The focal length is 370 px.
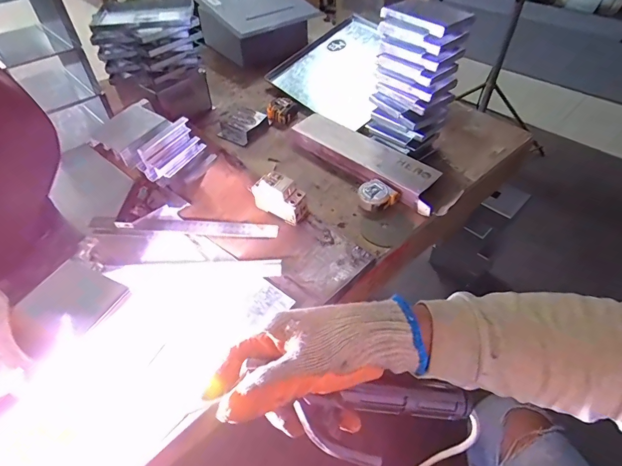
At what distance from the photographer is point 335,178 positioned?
0.715 m

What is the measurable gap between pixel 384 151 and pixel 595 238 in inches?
38.22

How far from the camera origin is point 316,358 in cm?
27.0

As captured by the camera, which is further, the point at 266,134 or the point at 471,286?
the point at 471,286

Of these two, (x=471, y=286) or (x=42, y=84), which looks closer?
(x=42, y=84)

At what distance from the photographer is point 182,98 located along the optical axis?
3.109 feet

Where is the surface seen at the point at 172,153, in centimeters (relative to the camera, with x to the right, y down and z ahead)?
(-22.4, -12.9, 60.6)

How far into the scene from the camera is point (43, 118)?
19.32 inches

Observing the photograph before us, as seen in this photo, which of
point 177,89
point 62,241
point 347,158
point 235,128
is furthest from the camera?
point 177,89

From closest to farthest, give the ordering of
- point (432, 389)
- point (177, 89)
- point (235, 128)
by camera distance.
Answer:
1. point (432, 389)
2. point (235, 128)
3. point (177, 89)

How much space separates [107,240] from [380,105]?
20.92 inches

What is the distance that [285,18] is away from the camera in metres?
1.053

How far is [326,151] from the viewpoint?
72.7cm

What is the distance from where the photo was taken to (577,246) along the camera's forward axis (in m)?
1.239

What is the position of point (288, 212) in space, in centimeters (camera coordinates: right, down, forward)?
(-3.5, -3.3, 58.8)

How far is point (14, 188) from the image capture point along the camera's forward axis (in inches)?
19.05

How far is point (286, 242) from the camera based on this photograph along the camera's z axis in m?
0.588

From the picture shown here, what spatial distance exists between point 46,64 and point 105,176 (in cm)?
28.3

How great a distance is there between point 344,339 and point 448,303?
10.1 centimetres

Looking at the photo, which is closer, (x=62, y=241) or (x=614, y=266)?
(x=62, y=241)

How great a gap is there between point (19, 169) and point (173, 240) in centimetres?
21.4

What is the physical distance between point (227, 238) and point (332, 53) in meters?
0.637

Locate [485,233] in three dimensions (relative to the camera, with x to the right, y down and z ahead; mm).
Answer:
(543, 1, 1166)
